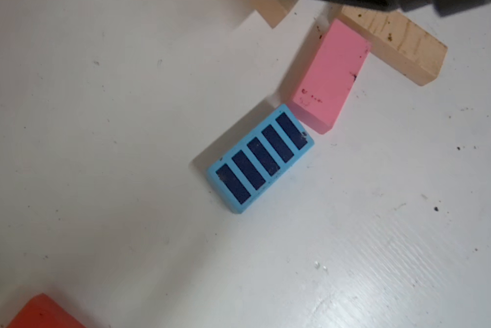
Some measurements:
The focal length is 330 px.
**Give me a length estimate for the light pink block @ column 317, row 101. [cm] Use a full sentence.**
Along its longest axis, the light pink block @ column 317, row 101 measures 6.1 centimeters.

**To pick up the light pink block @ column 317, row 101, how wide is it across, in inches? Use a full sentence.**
A gripper closing on the light pink block @ column 317, row 101 needs an opening of about 1.1 inches.

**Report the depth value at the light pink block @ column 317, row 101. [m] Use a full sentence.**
The light pink block @ column 317, row 101 is at a depth of 0.182 meters.

